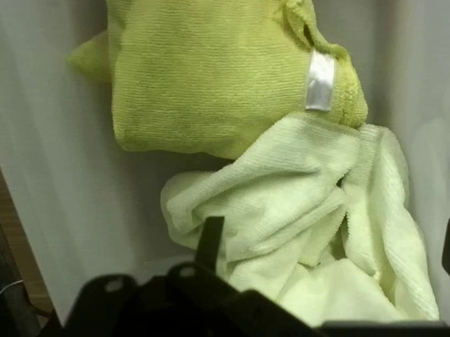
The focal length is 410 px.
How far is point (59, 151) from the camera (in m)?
0.27
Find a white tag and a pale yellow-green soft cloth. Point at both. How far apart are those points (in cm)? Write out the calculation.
White tag: pixel (320, 81), depth ≈ 25.7 cm
Pale yellow-green soft cloth: pixel (290, 195), depth ≈ 27.5 cm
Difference across the image ≈ 7.5 cm
Depth difference = 27.5 − 25.7 = 1.8 cm
Distance = √(difference across the image² + depth difference²) = √(7.5² + 1.8²) = 7.7 cm
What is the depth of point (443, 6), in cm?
22.3
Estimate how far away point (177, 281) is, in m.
0.11
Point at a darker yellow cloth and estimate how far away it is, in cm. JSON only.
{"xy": [213, 67], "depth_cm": 24.8}
